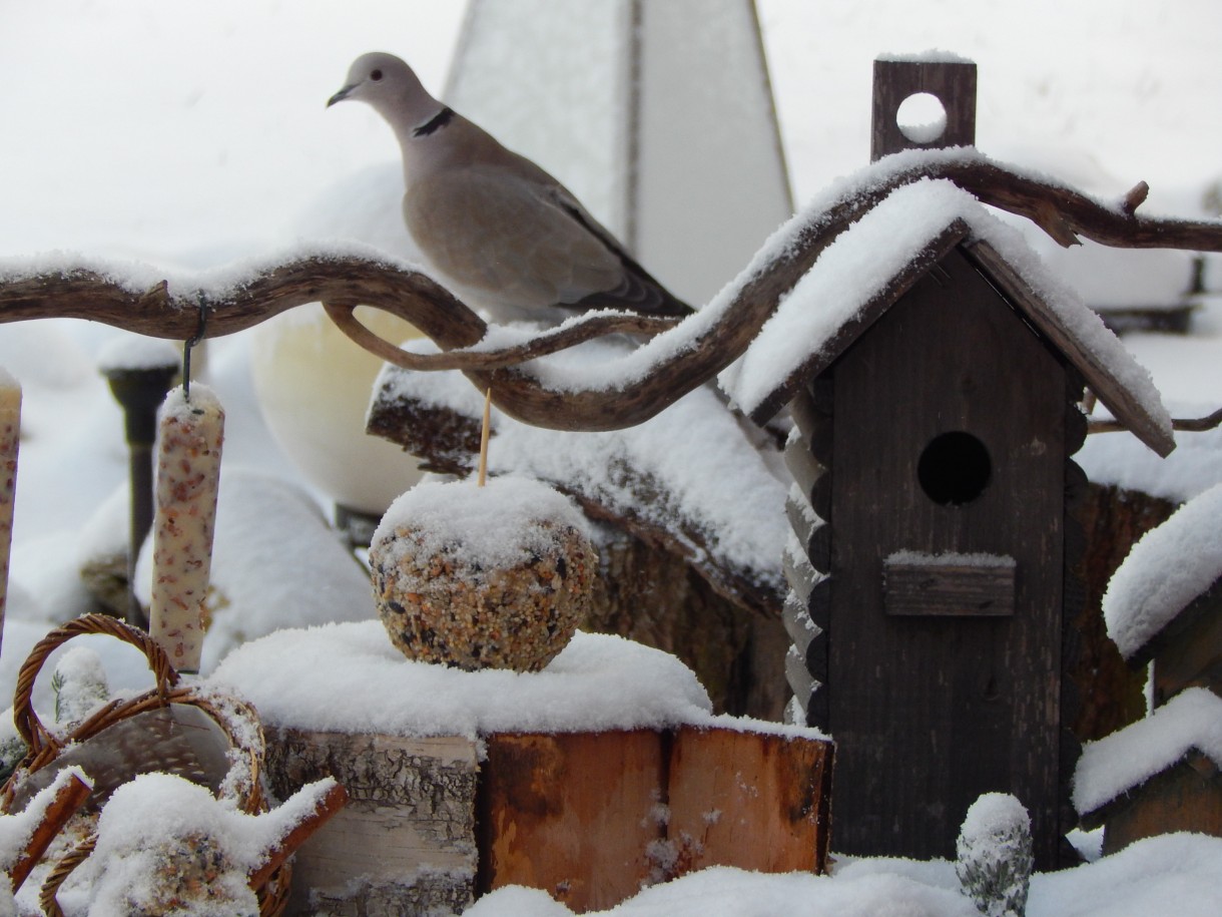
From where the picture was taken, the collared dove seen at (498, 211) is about 44.8 in away.
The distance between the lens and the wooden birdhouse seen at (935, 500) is 36.4 in.
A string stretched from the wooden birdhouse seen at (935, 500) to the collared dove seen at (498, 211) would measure 13.2 in.
